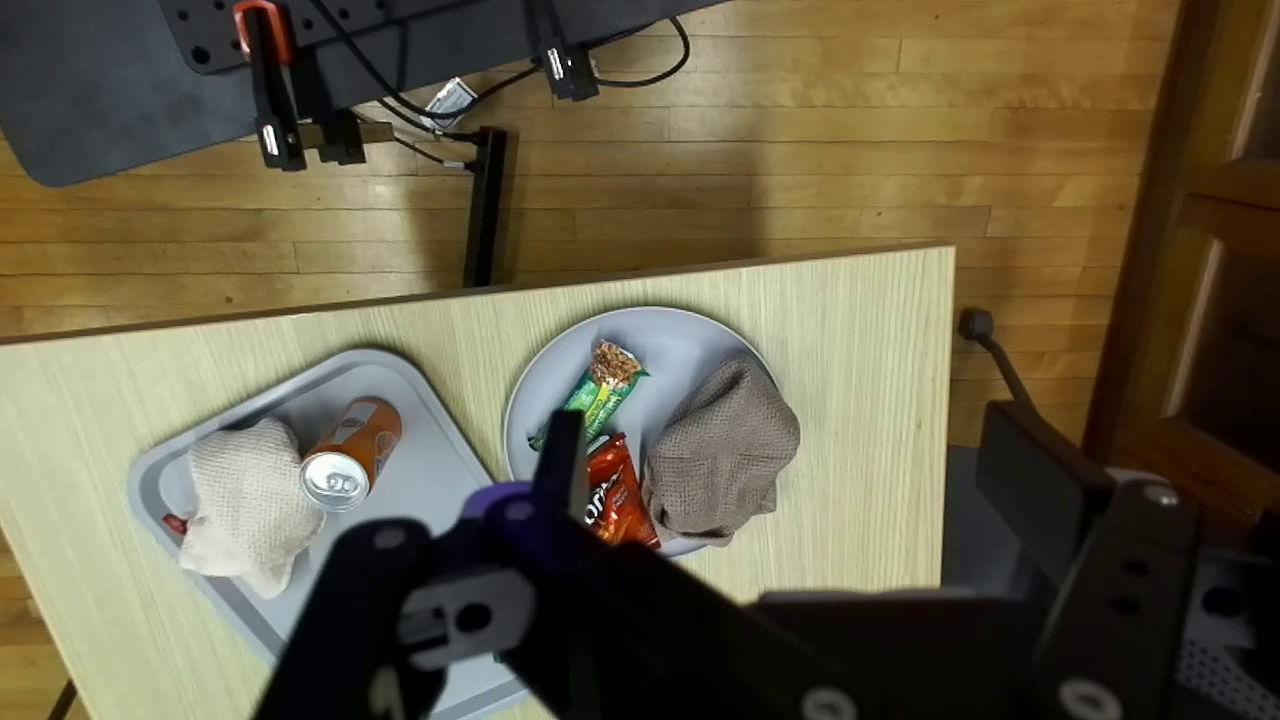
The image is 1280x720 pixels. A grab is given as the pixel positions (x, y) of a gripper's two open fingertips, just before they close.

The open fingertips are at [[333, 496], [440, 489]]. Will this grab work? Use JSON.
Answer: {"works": false, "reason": "finger_hits_object"}

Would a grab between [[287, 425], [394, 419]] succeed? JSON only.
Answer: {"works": false, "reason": "slips"}

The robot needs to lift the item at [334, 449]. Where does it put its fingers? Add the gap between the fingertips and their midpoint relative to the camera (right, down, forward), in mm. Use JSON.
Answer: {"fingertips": [[304, 438], [388, 484]], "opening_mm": 76, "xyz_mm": [-247, 91, 602]}

